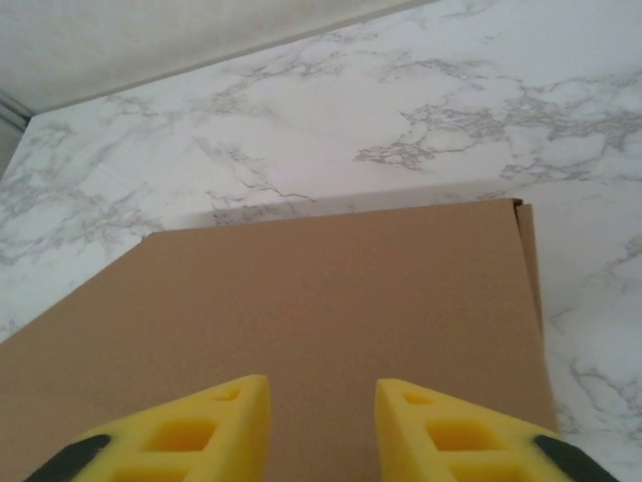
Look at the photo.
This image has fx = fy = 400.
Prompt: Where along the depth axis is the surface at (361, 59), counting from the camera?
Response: approx. 38.2 centimeters

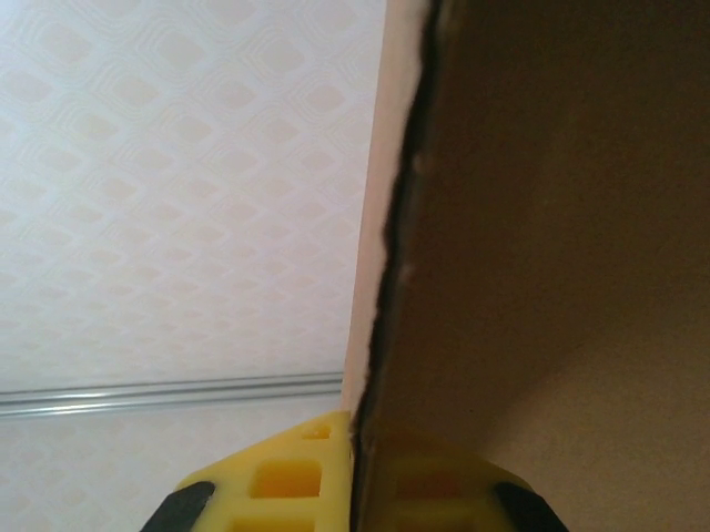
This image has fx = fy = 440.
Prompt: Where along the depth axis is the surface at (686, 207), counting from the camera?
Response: approx. 13.0 centimeters

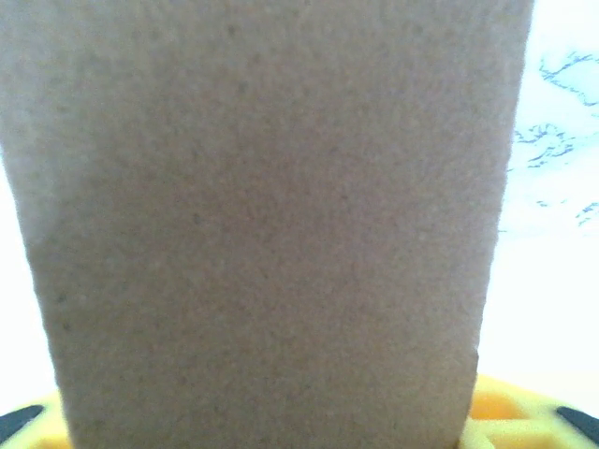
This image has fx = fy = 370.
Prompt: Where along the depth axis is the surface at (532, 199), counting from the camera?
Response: approx. 15.9 centimeters

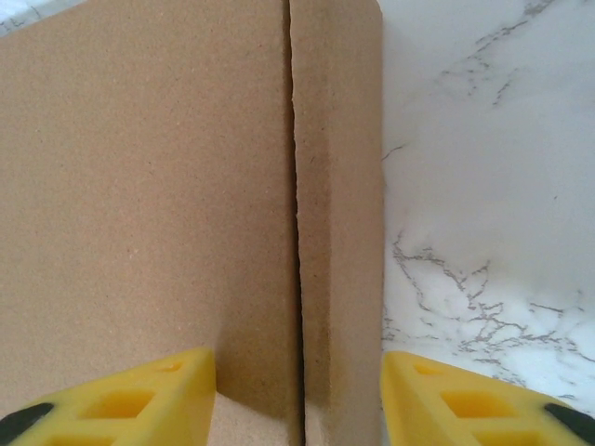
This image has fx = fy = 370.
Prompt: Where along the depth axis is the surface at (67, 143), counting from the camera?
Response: approx. 12.3 centimeters

